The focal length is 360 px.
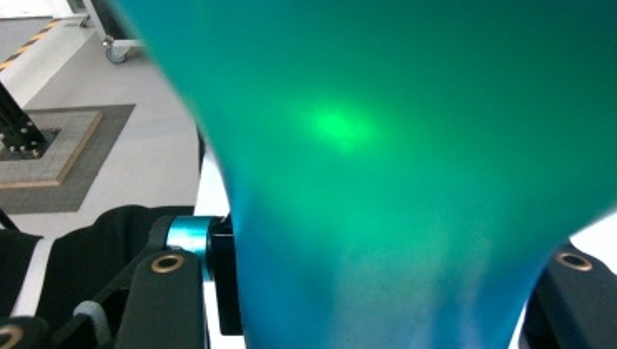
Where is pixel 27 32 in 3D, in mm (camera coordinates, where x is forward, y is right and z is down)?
(2008, -1575, -797)

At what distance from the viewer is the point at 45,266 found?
30.7 centimetres

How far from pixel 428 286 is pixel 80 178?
4.420 feet

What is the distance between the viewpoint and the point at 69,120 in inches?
54.30

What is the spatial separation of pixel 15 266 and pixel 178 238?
1.037 feet

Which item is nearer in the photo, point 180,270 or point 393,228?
point 393,228

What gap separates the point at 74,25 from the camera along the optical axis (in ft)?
6.78

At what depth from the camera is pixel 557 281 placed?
0.07m

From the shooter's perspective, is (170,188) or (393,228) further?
(170,188)

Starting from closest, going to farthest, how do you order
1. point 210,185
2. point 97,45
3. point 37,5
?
point 210,185
point 97,45
point 37,5

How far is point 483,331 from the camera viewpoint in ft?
0.21

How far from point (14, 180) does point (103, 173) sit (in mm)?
263

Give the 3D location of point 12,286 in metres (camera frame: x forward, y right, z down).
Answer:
(0.290, -0.240, 0.091)

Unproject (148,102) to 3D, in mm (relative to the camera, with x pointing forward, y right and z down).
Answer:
(1502, -666, -302)

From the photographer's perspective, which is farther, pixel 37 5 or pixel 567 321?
pixel 37 5

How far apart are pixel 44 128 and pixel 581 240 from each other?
64.05 inches

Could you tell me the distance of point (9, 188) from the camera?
1137 mm

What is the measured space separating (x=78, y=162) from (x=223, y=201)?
1.18 m

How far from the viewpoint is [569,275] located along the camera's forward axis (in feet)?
0.22

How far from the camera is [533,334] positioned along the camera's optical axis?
0.07 m

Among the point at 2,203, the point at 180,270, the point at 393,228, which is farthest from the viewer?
the point at 2,203

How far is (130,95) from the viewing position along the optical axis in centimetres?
153.8

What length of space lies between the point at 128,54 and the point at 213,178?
181.2 centimetres
